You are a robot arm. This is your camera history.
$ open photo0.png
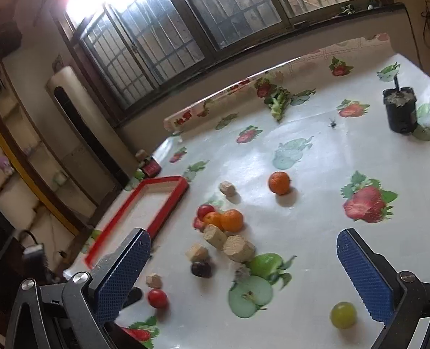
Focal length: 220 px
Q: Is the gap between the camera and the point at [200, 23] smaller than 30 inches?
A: no
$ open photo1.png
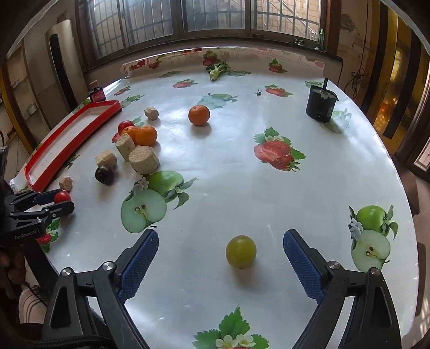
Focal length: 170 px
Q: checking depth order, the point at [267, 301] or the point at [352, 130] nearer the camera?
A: I'd say the point at [267, 301].
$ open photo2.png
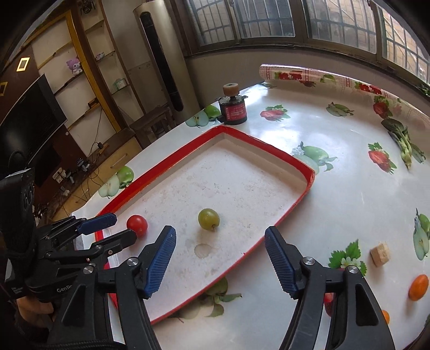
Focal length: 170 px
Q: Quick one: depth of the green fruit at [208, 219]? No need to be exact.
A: Looks like 7 inches.
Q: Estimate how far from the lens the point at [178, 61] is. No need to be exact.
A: About 56 inches from the camera.
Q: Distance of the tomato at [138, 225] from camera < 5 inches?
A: no
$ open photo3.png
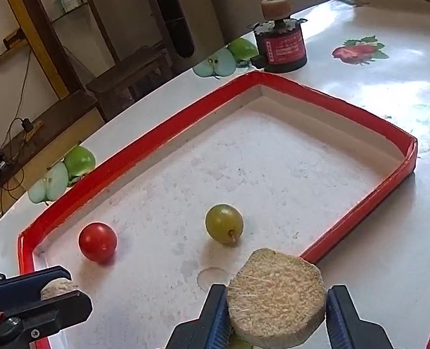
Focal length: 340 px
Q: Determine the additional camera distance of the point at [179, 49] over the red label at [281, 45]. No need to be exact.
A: That's about 63 inches.
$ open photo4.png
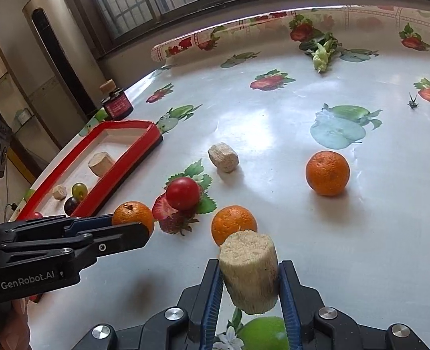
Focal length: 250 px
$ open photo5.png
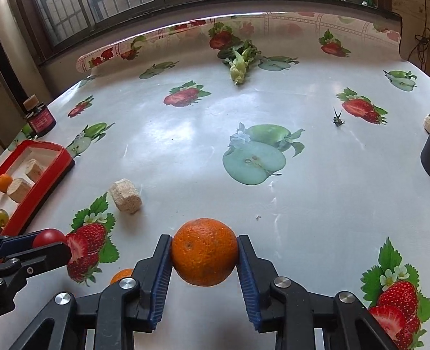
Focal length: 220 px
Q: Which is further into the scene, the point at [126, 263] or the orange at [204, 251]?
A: My answer is the point at [126, 263].
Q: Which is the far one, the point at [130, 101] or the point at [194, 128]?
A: That would be the point at [130, 101].
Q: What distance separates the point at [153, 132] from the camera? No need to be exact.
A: 11 inches from the camera.
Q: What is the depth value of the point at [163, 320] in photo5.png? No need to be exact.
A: Somewhere near 5 inches.
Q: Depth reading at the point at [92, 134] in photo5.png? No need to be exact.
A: Roughly 12 inches from the viewpoint.
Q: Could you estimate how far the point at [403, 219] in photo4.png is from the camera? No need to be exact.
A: That's 6 inches.
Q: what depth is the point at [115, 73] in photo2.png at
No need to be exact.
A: Looks like 50 inches.
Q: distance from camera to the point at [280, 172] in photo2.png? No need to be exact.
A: Roughly 9 inches.
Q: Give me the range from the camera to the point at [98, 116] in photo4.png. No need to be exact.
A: Its depth is about 22 inches.
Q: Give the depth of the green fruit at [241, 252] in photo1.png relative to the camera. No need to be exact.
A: About 5 inches.
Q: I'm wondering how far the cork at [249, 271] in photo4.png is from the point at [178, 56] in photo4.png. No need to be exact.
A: roughly 26 inches
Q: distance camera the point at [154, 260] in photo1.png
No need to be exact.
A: I'd estimate 5 inches.
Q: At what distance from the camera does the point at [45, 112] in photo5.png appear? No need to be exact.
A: The depth is 14 inches.
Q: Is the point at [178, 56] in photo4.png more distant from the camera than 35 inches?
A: no
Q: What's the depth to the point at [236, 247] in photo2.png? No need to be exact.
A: Somewhere near 7 inches.
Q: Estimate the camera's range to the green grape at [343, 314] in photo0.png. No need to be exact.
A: The green grape at [343, 314] in photo0.png sits about 6 inches away.
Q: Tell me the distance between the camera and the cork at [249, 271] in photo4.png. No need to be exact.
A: It's roughly 4 inches from the lens.
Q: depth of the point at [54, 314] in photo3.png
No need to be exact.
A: The camera is 6 inches from the point at [54, 314] in photo3.png.
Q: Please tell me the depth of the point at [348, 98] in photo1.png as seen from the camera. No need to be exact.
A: It's about 11 inches away.
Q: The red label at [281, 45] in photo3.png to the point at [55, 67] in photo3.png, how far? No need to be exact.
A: I get 74 inches.
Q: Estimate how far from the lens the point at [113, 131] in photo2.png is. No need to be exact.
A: 66 inches from the camera.
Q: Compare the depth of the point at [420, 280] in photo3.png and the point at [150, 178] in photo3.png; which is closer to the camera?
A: Closer: the point at [420, 280] in photo3.png
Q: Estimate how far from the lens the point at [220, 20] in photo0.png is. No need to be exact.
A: I'd say 55 inches.
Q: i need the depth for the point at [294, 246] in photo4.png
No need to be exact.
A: It's roughly 7 inches from the lens.
